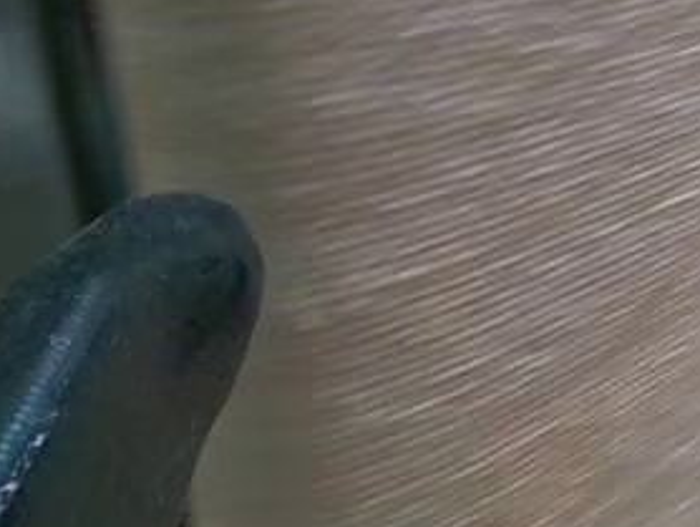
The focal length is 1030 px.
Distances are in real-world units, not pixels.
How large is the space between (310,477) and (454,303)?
29 mm

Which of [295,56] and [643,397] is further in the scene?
[643,397]

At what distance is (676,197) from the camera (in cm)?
13.6

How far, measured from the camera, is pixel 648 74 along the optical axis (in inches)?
4.94

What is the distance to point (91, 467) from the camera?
7.2 centimetres

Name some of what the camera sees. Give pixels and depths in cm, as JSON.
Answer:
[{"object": "cloth", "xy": [628, 51], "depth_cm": 12.2}]

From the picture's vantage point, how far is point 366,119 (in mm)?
110

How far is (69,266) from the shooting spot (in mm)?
80

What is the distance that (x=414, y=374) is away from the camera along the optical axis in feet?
0.406

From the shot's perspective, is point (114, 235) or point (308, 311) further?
point (308, 311)

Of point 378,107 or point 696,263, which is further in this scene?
point 696,263

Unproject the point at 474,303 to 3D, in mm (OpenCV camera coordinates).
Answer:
(15, 5, 122)

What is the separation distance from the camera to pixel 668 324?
0.145 metres

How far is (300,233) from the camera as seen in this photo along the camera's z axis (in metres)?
0.115

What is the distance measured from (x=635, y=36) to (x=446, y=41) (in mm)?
29

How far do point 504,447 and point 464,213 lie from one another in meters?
0.034

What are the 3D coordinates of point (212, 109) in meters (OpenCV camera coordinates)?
(-0.015, -0.017, 0.114)
